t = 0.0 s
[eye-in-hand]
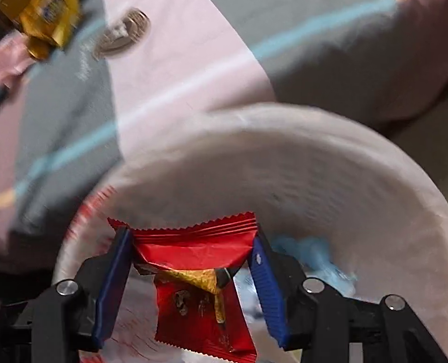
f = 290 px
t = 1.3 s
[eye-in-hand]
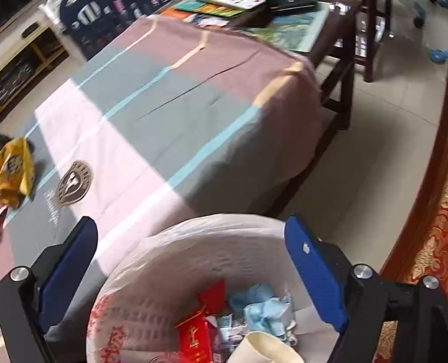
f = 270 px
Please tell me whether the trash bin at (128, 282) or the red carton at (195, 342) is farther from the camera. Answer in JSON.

{"answer": "red carton"}

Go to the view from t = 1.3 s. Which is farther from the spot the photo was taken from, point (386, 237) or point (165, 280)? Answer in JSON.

{"answer": "point (386, 237)"}

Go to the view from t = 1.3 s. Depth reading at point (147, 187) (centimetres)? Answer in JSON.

{"answer_cm": 33.5}

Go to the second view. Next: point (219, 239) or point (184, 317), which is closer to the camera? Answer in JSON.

{"answer": "point (219, 239)"}

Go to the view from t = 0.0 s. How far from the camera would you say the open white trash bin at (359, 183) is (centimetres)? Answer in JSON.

{"answer_cm": 18.0}

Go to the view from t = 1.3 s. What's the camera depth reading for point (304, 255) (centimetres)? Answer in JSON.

{"answer_cm": 10.2}

